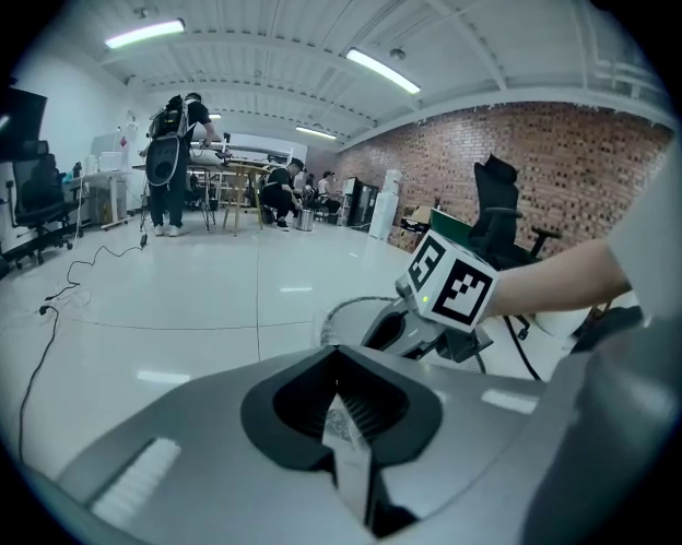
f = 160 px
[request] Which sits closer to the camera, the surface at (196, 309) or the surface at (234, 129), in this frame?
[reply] Comparing the surface at (196, 309) and the surface at (234, 129), the smaller distance from the camera belongs to the surface at (196, 309).
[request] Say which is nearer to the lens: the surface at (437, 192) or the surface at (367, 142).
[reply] Between the surface at (367, 142) and the surface at (437, 192), the nearer to the camera turns out to be the surface at (437, 192).
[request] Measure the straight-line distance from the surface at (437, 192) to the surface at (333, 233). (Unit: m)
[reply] The 3D distance between the surface at (437, 192) and the surface at (333, 233) comes to 1.82 metres.
